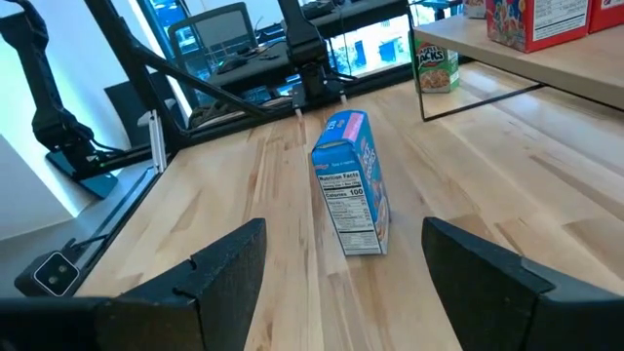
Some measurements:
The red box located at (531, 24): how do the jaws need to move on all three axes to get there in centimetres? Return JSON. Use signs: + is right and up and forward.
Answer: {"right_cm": 14.7, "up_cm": 7.9, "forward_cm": 16.0}
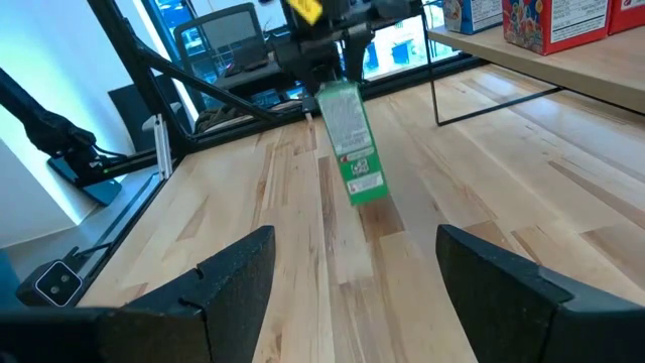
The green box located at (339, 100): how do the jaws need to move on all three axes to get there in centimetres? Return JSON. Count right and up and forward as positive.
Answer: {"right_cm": -0.1, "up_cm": 2.0, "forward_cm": 21.5}
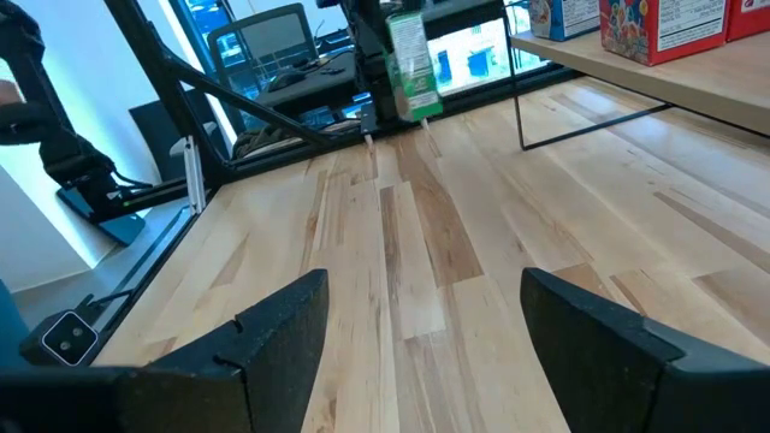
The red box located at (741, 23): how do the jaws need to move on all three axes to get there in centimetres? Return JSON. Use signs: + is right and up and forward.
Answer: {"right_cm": 19.8, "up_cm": 8.3, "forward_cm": 16.2}
